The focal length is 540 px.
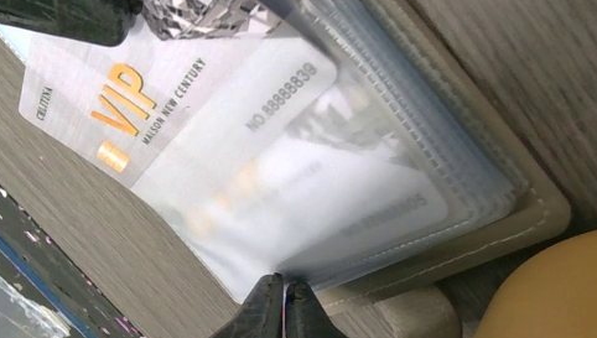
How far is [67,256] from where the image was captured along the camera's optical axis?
0.264 m

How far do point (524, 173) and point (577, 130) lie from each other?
0.037ft

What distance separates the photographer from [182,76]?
0.388ft

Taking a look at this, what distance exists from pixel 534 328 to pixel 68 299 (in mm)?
278

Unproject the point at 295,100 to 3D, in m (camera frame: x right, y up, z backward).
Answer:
(-0.001, 0.013, -0.108)

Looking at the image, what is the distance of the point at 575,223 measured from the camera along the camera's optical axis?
4.08 inches

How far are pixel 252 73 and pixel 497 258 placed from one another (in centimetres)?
6.6

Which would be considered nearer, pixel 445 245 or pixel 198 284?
pixel 445 245

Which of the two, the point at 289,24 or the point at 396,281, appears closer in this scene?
the point at 289,24

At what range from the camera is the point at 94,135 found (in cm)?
14.7

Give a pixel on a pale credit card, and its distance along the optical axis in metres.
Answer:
(185, 94), 0.122 metres

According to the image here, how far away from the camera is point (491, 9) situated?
0.300 ft

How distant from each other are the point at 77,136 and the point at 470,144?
106 mm

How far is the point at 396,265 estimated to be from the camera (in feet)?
0.423

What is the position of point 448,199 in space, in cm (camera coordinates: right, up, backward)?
(2.9, -0.6, -10.5)

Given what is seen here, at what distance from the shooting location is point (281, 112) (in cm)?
11.2

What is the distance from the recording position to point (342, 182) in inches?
4.53

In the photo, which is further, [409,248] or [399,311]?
[399,311]
